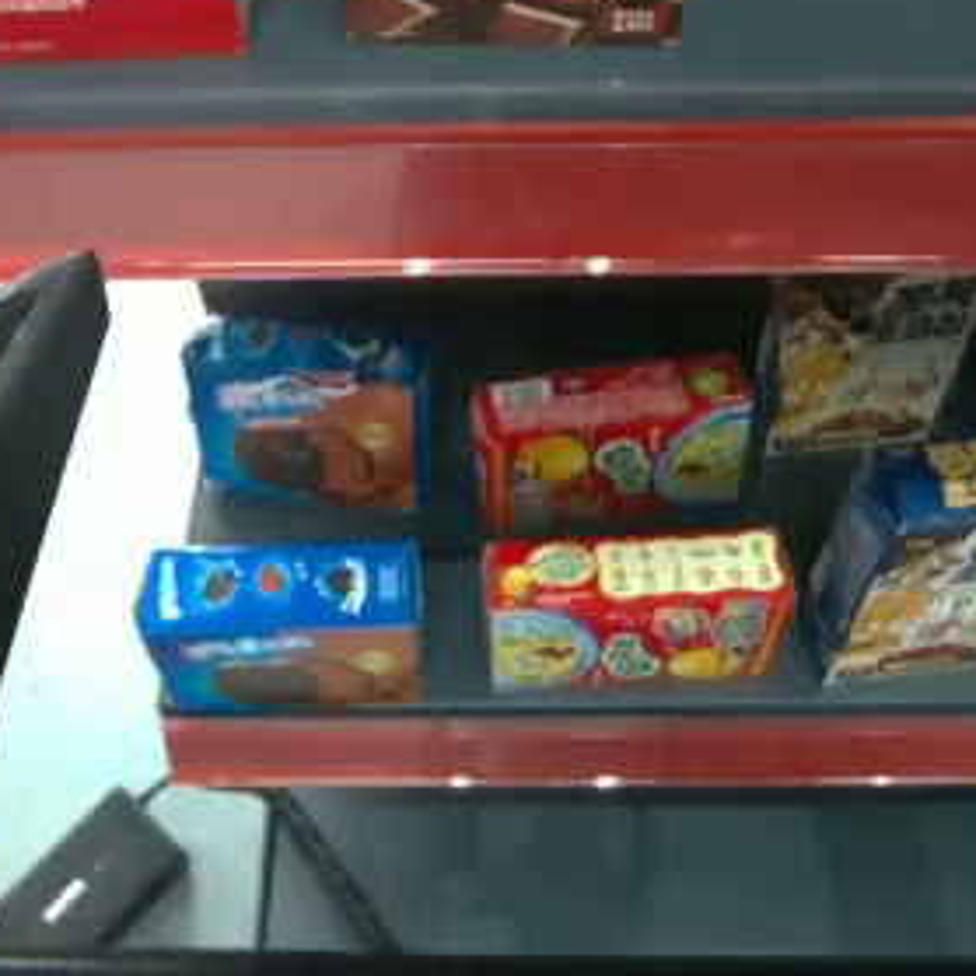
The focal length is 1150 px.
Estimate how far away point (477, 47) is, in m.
0.29
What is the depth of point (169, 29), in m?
0.29
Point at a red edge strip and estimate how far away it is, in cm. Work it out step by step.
Position in the image: (666, 197)
Edges: (681, 122), (683, 269)
Apparent span = √((683 - 681)² + (269 - 122)²) = 147 px
Physical span ≈ 3.9 cm
Distance = focal length × physical span / apparent span = 1150 × 3.9 / 147 = 30.5 cm
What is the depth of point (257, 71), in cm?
29.0
